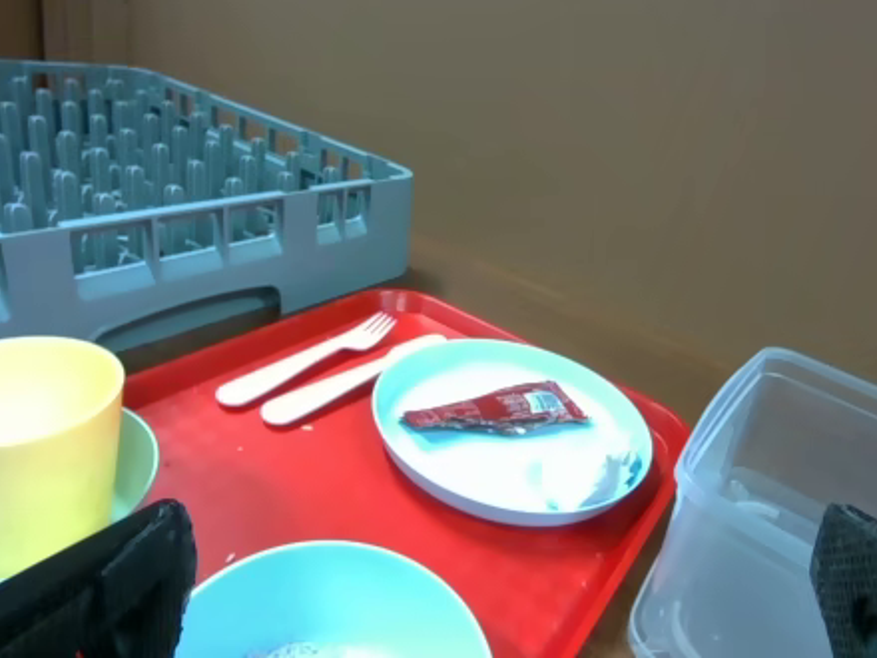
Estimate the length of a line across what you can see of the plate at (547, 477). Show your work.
Real size ≈ 17.8 cm
Edge pixels: (375, 387), (643, 477)
Size in pixels = √((643 − 375)² + (477 − 387)²) = 283 px
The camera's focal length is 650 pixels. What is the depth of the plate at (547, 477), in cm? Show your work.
Depth = focal length × real size ÷ size in pixels = 650 × 17.8 ÷ 283 = 40.9 cm
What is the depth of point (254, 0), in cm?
79.1
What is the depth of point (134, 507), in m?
0.262
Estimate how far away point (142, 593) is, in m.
0.082
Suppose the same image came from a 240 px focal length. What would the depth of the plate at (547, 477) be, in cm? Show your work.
Depth = focal length × real size ÷ size in pixels = 240 × 17.8 ÷ 283 = 15.1 cm
